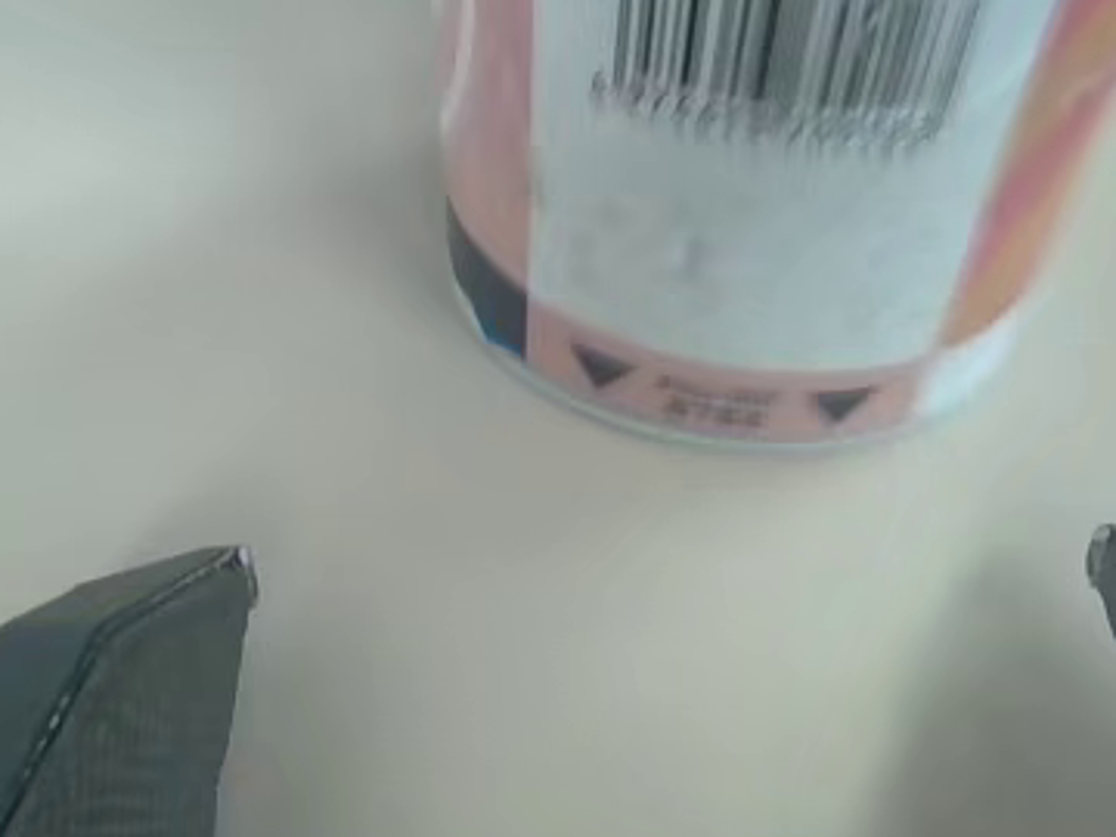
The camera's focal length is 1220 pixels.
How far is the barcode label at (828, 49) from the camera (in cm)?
8.3
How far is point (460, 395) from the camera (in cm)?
11.8
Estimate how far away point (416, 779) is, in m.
0.10
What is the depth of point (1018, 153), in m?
0.09
